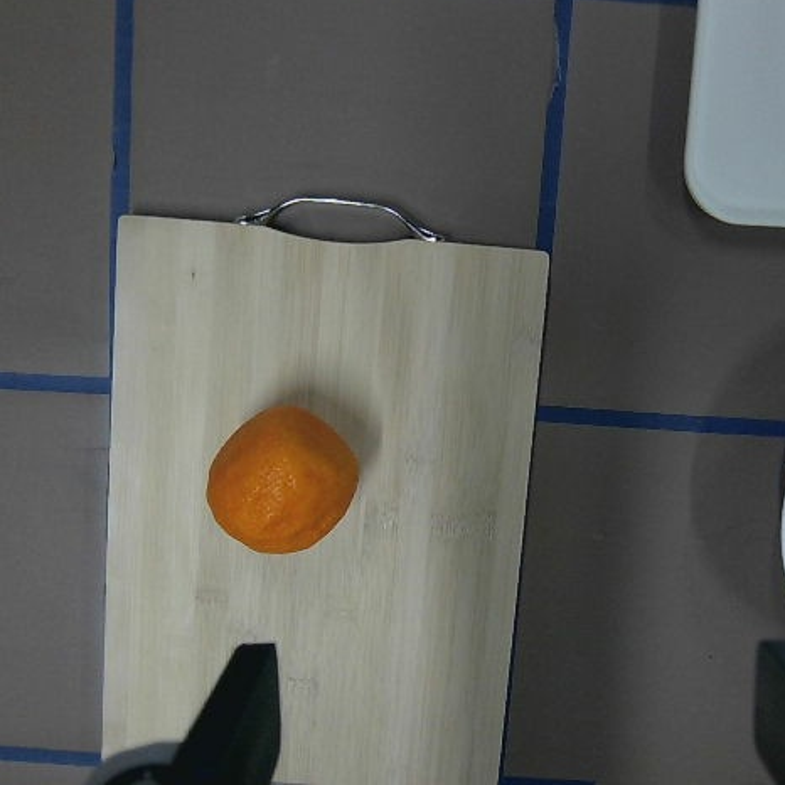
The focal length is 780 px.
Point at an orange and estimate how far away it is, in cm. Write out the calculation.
Position in the image: (285, 472)
Endpoints: (229, 534), (334, 429)
Apparent size = √((334 − 229)² + (534 − 429)²) = 148 px
Physical size ≈ 7.7 cm
Distance from the camera = focal length × physical size ÷ apparent size = 780 × 7.7 ÷ 148 = 40.6 cm
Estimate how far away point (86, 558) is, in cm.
47.2
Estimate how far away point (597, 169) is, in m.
0.448
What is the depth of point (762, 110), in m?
0.443
